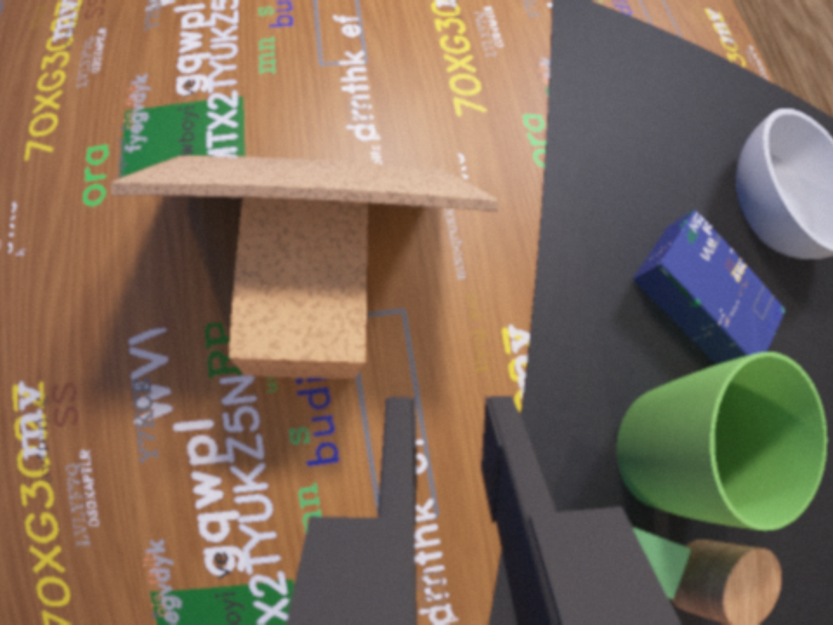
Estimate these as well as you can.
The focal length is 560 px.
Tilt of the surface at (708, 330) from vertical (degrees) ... 1 degree
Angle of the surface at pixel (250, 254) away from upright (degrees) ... 90 degrees
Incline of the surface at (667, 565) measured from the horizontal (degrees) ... 0 degrees
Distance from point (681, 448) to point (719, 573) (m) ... 0.096 meters
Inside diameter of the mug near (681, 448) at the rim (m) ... 0.088 meters
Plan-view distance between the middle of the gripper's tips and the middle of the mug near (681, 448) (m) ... 0.191 meters
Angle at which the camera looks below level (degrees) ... 73 degrees
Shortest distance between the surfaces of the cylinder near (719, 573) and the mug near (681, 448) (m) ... 0.024 meters
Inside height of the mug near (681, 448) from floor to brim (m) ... 0.093 meters
